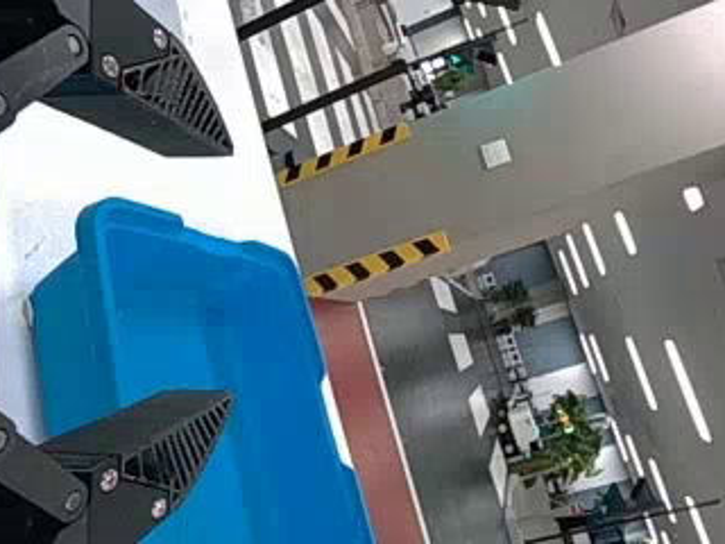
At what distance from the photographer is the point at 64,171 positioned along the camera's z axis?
1.164 feet

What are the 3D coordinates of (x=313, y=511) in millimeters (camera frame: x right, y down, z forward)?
(-41, 206, 428)

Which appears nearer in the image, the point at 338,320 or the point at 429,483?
the point at 338,320

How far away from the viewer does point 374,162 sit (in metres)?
2.610

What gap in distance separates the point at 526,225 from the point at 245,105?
2058 millimetres

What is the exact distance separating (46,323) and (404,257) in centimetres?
224.8

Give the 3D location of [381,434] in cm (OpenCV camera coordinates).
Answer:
(12.6, 101.9, 309.5)

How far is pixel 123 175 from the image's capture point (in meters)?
0.411

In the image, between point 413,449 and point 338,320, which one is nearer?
point 338,320

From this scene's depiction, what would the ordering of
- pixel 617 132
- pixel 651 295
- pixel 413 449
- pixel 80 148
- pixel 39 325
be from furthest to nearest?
pixel 651 295 → pixel 413 449 → pixel 617 132 → pixel 80 148 → pixel 39 325

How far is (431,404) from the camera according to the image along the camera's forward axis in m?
4.581

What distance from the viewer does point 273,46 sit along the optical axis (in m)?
3.614

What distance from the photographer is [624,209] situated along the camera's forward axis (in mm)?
2745

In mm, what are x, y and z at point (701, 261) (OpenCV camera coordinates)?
(3038, -92, 4146)

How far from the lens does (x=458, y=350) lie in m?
7.534

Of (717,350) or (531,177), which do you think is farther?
(717,350)

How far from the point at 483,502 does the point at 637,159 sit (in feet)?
14.448

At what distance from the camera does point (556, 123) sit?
7.621 ft

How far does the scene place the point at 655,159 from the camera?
2150 millimetres

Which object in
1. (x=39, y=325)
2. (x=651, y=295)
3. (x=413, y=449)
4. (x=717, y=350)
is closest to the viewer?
(x=39, y=325)

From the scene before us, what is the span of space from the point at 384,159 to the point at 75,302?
7.941 feet

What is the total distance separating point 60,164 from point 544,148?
7.602 ft

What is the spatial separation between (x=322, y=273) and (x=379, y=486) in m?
1.240
